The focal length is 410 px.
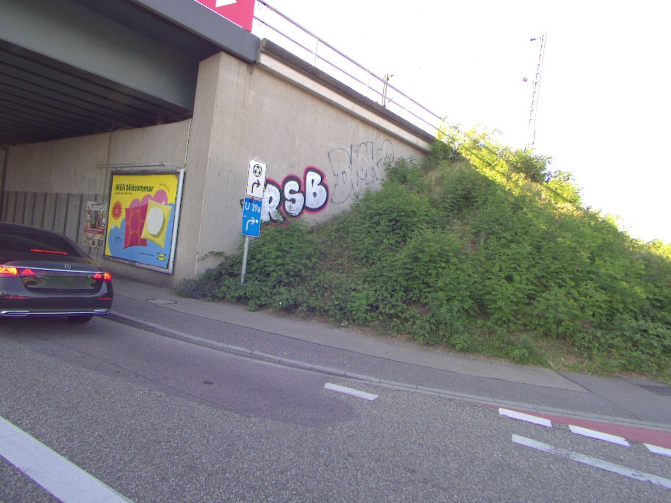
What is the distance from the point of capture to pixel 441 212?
40.3ft

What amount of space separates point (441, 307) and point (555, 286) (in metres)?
2.27

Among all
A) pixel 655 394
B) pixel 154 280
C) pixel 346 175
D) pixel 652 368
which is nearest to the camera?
pixel 655 394

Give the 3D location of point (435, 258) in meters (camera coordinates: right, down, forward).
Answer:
(2.18, 0.16, 9.23)

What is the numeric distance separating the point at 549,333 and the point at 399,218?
4510 millimetres

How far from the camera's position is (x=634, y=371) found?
7.96m

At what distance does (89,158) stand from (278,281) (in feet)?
30.5

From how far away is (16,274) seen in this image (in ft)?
16.9

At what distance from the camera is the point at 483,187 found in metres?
13.3

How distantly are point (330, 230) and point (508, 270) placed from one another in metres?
5.37

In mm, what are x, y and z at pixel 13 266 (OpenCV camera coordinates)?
(-4174, 189, 5156)

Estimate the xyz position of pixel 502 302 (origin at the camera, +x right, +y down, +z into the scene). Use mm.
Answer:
(3246, 966, 8231)

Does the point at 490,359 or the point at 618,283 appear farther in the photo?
the point at 618,283

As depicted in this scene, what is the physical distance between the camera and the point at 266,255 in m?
10.2

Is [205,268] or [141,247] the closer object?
[205,268]

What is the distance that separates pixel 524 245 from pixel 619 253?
8.16 ft

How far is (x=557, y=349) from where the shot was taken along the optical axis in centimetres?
821

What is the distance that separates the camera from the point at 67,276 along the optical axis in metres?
5.65

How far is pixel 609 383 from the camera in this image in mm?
7251

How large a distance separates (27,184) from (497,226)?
61.4ft

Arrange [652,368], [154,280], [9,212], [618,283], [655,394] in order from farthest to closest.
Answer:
[9,212], [154,280], [618,283], [652,368], [655,394]

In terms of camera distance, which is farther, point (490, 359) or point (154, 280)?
point (154, 280)

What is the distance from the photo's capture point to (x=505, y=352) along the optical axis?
791cm
